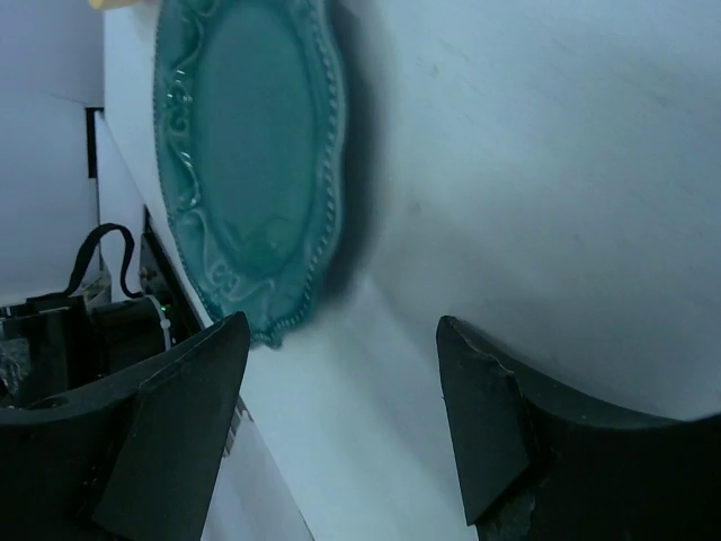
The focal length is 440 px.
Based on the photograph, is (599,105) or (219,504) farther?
(219,504)

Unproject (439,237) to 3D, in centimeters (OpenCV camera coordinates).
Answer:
(2.6, -1.3, 14.3)

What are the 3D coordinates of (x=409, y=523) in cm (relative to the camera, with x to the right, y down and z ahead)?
(2.0, 10.1, 17.9)

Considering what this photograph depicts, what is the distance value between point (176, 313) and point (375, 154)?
276 millimetres

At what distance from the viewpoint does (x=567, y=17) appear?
102 millimetres

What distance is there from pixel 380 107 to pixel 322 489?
0.191 m

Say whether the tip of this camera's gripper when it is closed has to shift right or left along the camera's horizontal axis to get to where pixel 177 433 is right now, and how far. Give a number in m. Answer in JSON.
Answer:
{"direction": "left", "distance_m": 0.033}

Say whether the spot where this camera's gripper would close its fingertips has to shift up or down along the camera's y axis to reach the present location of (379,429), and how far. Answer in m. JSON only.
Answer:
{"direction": "down", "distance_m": 0.048}

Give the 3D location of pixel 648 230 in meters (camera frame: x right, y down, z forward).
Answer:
(0.063, -0.010, 0.096)

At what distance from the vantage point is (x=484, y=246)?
0.130 metres

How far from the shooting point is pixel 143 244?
0.426 meters

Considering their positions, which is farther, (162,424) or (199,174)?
(199,174)

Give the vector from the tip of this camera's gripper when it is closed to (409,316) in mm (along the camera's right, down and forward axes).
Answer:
(24, -3, 11)

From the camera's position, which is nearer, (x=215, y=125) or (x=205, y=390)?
(x=205, y=390)

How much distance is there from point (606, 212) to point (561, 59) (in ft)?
0.126

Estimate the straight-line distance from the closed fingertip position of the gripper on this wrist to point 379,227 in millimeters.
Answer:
41

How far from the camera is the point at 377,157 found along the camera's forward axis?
160mm

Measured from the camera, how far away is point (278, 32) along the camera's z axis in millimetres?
181

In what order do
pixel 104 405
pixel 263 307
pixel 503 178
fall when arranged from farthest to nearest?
pixel 263 307 → pixel 503 178 → pixel 104 405

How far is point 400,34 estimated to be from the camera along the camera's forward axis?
0.143m

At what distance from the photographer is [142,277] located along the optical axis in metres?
0.443

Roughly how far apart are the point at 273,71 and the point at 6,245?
1.899ft

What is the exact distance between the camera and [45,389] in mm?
299

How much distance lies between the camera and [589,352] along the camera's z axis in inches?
4.35

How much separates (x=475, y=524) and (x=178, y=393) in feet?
0.244

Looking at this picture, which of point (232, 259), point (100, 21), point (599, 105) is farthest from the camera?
point (100, 21)

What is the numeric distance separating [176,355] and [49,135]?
0.563 meters
